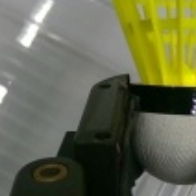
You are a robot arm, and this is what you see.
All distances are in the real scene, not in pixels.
Straight-line distance, the spot at pixel column 108, row 38 to the spot at pixel column 102, row 2: 1.0 inches.
Relative to the camera, the spot at pixel column 2, row 174 sits at a depth of 9.9 inches.
Measured from the camera, the spot at pixel column 58, row 145 is 10.0 inches away.
Measured in 3D, the distance from the spot at pixel column 58, row 145 to the spot at pixel column 2, row 174 is 1.5 inches.
A straight line from the spot at pixel column 121, row 36 to the spot at pixel column 2, row 157 would be 4.2 inches long.
Relative to the camera, the spot at pixel column 102, row 2 sits at a depth of 10.8 inches.
